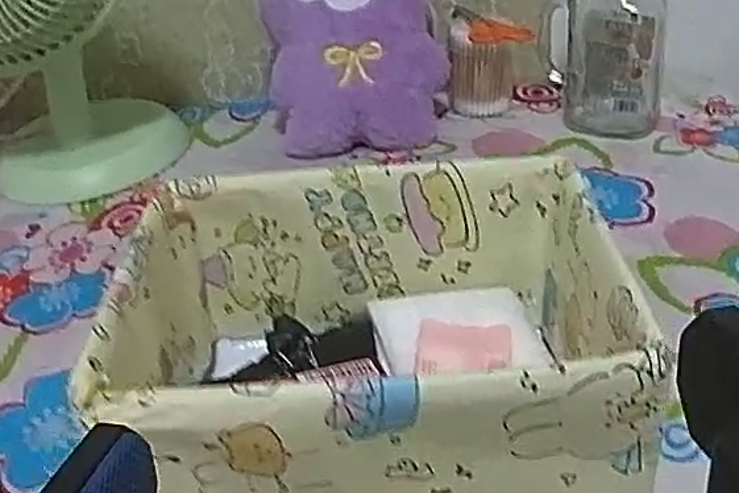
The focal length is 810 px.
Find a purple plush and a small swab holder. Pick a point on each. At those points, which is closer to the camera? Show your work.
Purple plush: pixel (353, 38), depth: about 58.9 cm
Small swab holder: pixel (478, 71), depth: about 65.9 cm
Comparison: 58.9 < 65.9
Closer: purple plush
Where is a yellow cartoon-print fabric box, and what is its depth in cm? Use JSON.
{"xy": [386, 467], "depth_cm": 24.8}
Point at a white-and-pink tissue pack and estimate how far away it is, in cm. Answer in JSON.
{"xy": [459, 335], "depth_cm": 33.9}
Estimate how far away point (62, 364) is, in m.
0.383
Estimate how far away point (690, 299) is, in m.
0.438
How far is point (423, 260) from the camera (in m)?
0.379
